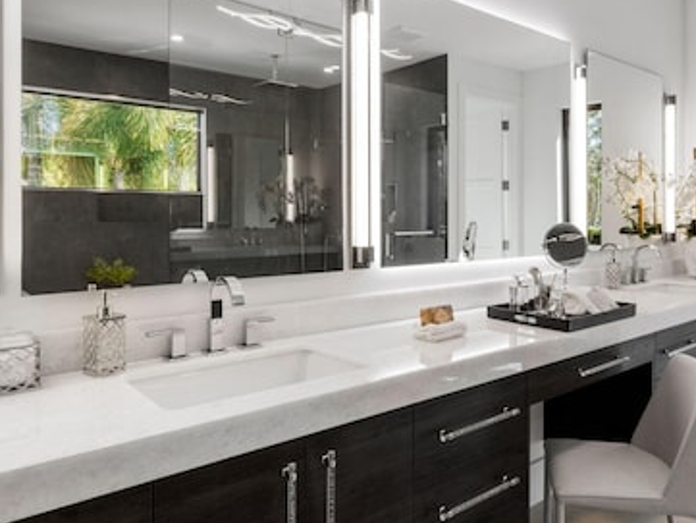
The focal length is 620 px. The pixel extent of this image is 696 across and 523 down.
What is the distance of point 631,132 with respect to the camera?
339cm

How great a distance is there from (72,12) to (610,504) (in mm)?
2031

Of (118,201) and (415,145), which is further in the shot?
(415,145)

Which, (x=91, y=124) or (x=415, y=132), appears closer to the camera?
(x=91, y=124)

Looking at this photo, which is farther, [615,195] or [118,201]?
[615,195]

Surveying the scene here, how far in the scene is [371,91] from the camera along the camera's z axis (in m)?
2.20

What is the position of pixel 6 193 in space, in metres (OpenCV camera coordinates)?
(-0.80, -0.17, 1.60)

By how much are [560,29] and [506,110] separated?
61 centimetres

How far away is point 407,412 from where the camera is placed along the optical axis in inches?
62.0

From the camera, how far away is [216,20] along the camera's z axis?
189 cm

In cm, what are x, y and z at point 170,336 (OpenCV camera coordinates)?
(-47, 20, 180)

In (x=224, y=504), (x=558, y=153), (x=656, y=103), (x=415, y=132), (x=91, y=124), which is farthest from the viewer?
(x=656, y=103)

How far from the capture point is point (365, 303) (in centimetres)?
220

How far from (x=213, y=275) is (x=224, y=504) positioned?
764 millimetres

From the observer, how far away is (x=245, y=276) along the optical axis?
1.97 meters

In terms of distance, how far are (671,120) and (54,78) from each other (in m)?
3.51

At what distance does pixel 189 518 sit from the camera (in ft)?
4.11

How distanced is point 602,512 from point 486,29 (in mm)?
2188

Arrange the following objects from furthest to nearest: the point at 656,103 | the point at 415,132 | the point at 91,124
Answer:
the point at 656,103 → the point at 415,132 → the point at 91,124

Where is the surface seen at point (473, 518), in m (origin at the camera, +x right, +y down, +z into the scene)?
(0.35, 0.70, 1.73)

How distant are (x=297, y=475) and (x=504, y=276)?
1621 millimetres

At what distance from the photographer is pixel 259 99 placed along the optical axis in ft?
6.53

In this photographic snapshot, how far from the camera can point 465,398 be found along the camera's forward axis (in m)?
1.71
